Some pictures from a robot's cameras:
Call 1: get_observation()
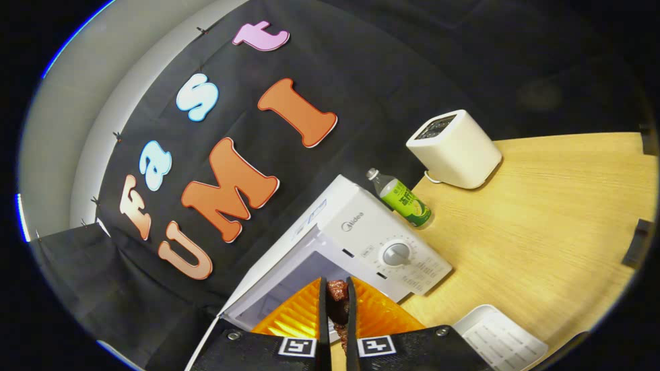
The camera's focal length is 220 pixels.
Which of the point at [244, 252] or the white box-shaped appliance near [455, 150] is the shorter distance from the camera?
the white box-shaped appliance near [455, 150]
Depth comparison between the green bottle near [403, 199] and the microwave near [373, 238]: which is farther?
the green bottle
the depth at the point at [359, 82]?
68.6 cm
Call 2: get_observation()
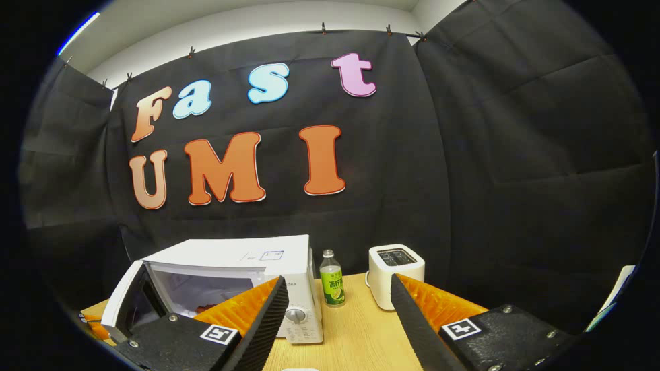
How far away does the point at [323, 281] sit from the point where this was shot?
52.8 cm
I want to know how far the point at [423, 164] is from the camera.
83.9 cm
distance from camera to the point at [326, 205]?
81.1 cm
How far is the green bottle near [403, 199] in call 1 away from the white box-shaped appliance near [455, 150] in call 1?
16.7 cm
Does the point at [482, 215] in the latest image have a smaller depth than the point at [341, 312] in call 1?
no
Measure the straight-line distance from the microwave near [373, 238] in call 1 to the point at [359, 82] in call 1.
64.8 cm
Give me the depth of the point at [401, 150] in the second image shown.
83.9 cm
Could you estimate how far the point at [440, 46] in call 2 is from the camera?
77.7 cm
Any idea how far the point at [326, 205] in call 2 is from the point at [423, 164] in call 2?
44.4 cm
